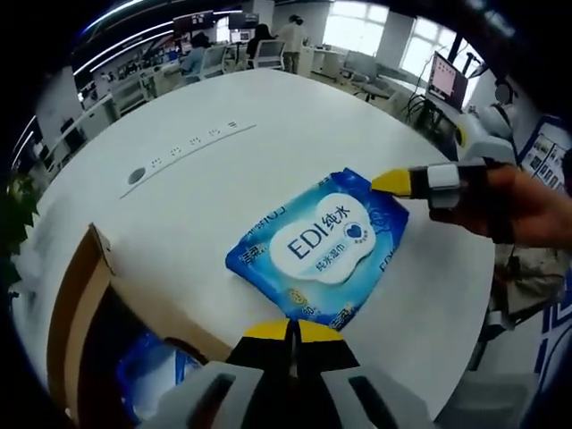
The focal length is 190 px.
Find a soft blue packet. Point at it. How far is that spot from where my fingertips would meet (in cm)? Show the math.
Where the fingertips would meet: pixel (291, 305), depth ≈ 12.4 cm
Soft blue packet: pixel (320, 250), depth ≈ 16.2 cm
Forward = object depth - fingertip depth = 16.2 - 12.4 = 3.8 cm
Right of the fingertips ≈ 2.5 cm
Down from the fingertips ≈ -3.5 cm
Total distance = √(forward² + right² + down²) = √(3.8² + 2.5² + (-3.5)²) = 5.7 cm
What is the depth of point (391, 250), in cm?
17.1
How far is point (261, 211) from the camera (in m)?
0.223
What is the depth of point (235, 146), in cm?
28.6
